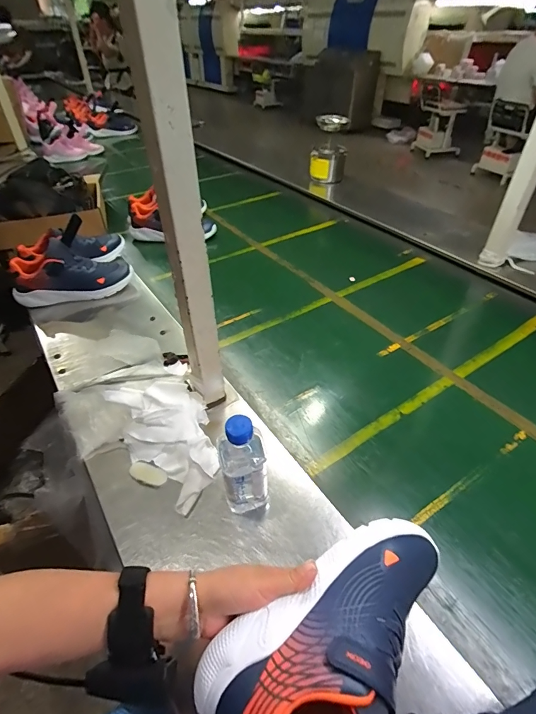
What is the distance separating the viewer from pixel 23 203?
107.9 centimetres

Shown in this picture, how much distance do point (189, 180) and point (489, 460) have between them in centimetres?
59.9

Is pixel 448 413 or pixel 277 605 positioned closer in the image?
pixel 277 605

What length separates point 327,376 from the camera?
0.751m

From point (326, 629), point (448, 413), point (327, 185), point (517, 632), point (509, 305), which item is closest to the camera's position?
point (326, 629)

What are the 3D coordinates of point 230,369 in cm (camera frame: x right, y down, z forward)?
(-7.6, 2.6, 76.9)

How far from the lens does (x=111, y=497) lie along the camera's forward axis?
1.764 ft

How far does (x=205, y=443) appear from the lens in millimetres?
581

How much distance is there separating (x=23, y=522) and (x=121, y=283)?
54.1 cm

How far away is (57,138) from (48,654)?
7.020ft

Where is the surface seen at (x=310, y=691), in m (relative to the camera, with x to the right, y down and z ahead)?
(0.032, 0.250, 0.282)

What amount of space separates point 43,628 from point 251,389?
477 millimetres

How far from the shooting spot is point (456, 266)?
106.7 centimetres

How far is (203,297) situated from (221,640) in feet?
1.241

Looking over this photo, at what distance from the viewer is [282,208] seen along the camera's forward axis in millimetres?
1469

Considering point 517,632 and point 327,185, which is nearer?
point 517,632

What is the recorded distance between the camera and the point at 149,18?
327 mm

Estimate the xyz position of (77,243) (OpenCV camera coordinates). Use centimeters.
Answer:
(-48.3, -28.9, 95.9)

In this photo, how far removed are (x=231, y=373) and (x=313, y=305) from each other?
296 millimetres

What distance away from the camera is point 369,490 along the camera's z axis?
56.6 cm

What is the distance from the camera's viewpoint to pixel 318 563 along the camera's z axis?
1.206ft

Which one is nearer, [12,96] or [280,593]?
[280,593]

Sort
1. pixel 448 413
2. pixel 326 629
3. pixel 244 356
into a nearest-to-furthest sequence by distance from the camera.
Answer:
pixel 326 629
pixel 448 413
pixel 244 356
